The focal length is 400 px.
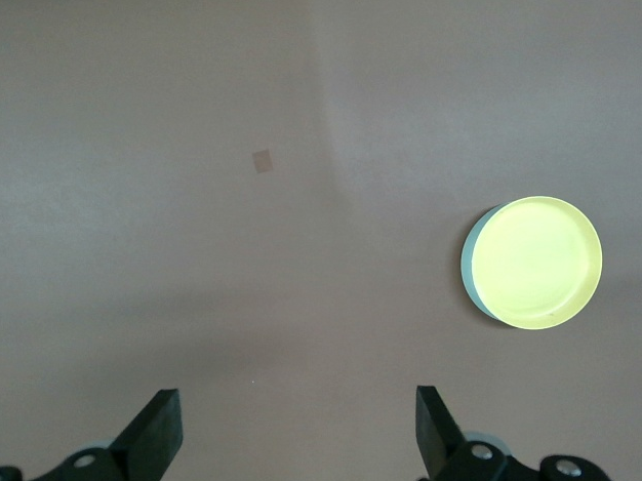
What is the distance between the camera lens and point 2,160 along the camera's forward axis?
1.807 ft

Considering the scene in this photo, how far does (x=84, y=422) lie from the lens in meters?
0.578

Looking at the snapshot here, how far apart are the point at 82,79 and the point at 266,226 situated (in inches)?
12.61

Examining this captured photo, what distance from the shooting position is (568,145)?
56.5cm

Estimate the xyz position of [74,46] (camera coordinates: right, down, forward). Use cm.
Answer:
(-33.5, -26.4, 54.2)

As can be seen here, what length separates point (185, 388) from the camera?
1.896ft

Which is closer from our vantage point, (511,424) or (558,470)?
(558,470)

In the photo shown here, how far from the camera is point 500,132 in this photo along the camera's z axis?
1.842ft

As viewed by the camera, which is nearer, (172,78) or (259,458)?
(172,78)

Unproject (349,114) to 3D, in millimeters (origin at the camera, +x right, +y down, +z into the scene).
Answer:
(39, -176, 555)

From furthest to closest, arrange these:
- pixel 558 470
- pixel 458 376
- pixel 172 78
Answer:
pixel 458 376 > pixel 172 78 > pixel 558 470

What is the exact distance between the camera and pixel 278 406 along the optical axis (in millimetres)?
582

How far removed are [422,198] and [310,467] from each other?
0.432 meters

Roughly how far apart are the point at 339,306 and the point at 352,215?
5.16 inches

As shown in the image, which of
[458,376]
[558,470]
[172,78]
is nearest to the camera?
[558,470]

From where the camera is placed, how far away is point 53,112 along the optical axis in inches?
21.56

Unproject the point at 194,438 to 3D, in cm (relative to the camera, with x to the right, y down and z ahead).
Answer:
(-18.7, 29.3, 58.3)

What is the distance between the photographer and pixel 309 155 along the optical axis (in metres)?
0.558

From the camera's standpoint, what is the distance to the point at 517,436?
1.945 feet

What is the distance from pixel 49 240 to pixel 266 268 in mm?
307

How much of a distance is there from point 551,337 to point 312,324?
0.358m

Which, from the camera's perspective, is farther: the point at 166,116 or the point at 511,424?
the point at 511,424

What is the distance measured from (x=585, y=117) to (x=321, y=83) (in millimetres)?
380
